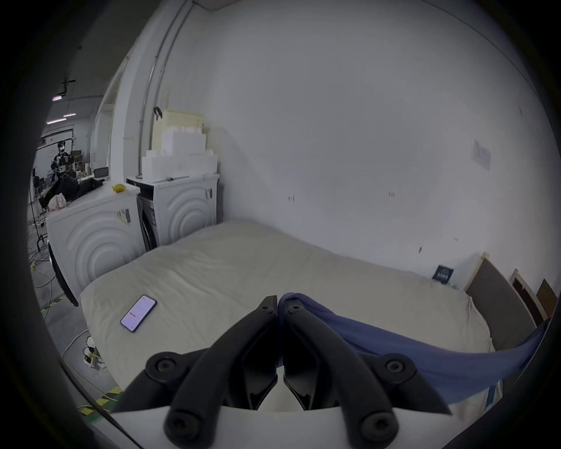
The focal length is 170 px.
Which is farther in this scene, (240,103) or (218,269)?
(240,103)

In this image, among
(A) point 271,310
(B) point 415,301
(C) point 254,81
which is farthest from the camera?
(C) point 254,81

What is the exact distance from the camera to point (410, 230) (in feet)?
2.821

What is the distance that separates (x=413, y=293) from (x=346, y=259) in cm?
48.2

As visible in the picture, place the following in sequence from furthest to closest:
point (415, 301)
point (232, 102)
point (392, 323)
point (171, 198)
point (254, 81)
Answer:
1. point (232, 102)
2. point (254, 81)
3. point (171, 198)
4. point (415, 301)
5. point (392, 323)

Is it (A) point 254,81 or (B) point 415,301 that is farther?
(A) point 254,81

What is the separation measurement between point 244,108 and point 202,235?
1016mm

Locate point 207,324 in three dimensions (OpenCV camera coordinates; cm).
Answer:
(-24.5, 33.2, 45.3)

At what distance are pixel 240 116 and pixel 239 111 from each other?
4.7cm

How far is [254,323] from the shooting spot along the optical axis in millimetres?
76

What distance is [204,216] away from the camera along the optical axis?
1.195 meters

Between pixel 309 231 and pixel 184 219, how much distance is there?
2.872ft

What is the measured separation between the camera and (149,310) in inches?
16.45

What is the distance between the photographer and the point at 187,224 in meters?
1.049

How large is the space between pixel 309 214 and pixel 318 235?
0.536 feet

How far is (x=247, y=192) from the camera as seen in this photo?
50.80 inches

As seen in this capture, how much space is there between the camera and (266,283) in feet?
2.278

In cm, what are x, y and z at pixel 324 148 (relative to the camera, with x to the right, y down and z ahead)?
(27.8, -48.4, 95.7)

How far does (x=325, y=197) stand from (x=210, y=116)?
125.9 cm

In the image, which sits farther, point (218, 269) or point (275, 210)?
point (275, 210)

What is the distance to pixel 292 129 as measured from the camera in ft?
3.272

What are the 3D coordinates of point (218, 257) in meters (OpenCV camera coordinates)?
(-0.317, 0.166, 0.792)

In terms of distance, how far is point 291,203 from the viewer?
1.161 meters
